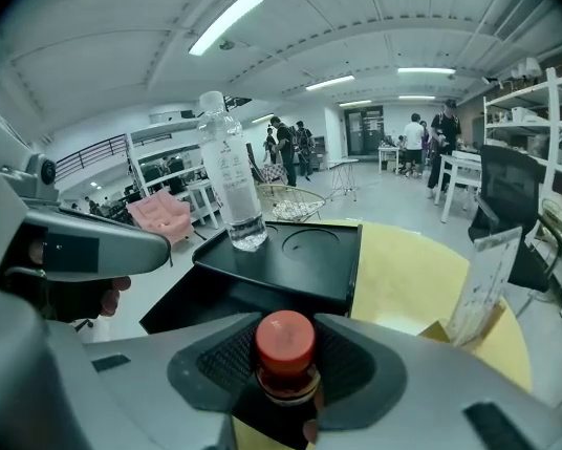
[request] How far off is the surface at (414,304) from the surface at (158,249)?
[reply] roughly 0.29 meters
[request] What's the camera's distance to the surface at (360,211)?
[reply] roughly 2.11 meters
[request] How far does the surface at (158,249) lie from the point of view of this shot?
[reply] roughly 0.09 meters
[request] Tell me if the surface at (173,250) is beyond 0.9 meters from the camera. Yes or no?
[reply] yes
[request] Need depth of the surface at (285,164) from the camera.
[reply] roughly 3.65 meters
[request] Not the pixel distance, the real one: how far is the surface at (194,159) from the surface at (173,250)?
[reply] roughly 5.96 meters
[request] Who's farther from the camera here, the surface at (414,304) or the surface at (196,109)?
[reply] the surface at (196,109)
